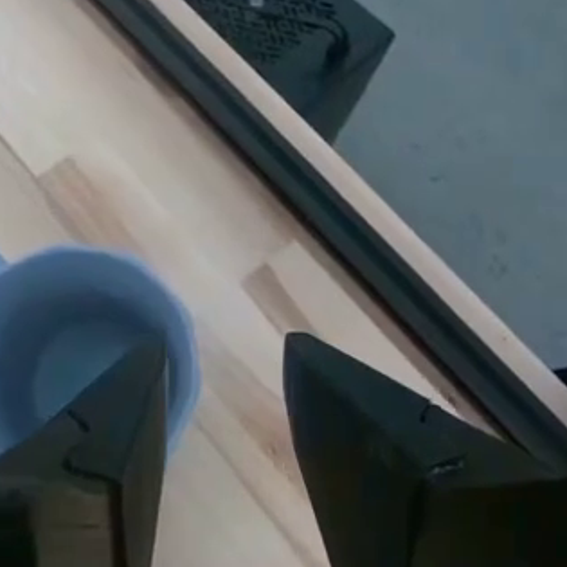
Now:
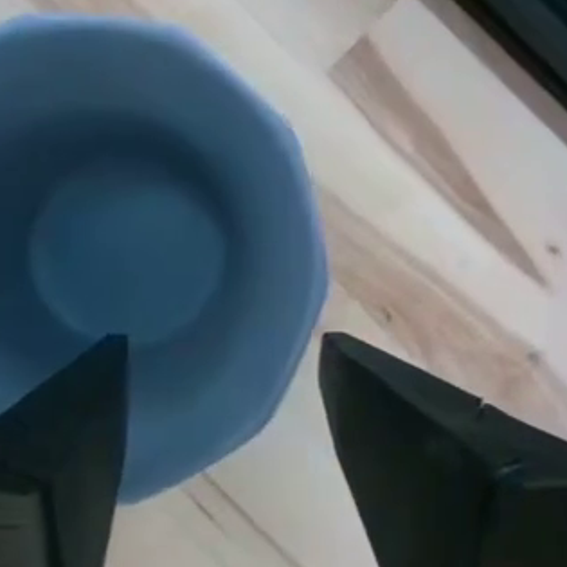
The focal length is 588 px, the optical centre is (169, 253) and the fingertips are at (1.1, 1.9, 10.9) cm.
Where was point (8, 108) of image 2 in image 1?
[49, 287]
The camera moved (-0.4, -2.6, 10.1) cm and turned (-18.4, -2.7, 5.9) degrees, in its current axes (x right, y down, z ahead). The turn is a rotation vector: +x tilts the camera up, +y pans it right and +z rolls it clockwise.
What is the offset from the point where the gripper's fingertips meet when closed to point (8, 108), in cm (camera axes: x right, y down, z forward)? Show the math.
In image 1: (49, 287)
Lens distortion: small
Corrected for the turn = (49, 287) rotated by (18.4, 2.7, -5.9) degrees = (69, 107)
Disparity in x = 69 - 8 = 61 px
Pixels from centre = 69 - 169 = -100 px
Depth = (focal length * move right - pixels from centre * move ahead) / disparity = (588 * (-0.4) - (-100) * 10.1) / 61 = (-235.2 - (-1010)) / 61 = 774.8 / 61 = 12.7 cm
Right of the camera = (x - centre x) * depth / focal length = (8 - 169) * 12.7 / 588 = -3.5 cm
Down from the camera = (y - centre y) * depth / focal length = (108 - 253) * 12.7 / 588 = -3.1 cm
Offset = (right, down, depth) - fingertips = (-3.5, -3.1, 12.7) - (1.1, 1.9, 10.9) = (-4.6, -5.0, 1.8) cm
Is that point where the fingertips would close? no
